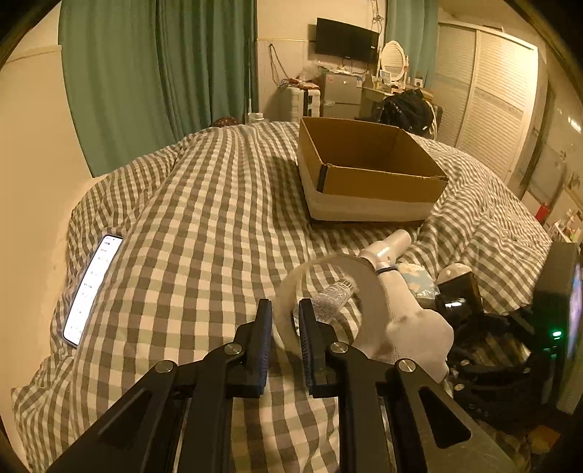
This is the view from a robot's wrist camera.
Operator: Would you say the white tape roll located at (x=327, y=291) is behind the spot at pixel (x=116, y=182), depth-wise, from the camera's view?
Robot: Nope
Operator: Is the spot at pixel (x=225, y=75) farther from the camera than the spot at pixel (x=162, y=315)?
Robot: Yep
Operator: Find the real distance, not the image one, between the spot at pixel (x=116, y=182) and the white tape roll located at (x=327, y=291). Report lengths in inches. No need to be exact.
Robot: 18 inches
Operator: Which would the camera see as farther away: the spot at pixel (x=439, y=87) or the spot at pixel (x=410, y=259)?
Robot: The spot at pixel (x=439, y=87)
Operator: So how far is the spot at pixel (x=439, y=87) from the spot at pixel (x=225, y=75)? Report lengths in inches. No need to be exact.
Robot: 103 inches
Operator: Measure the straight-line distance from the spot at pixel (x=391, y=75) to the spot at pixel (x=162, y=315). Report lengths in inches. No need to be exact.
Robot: 115 inches
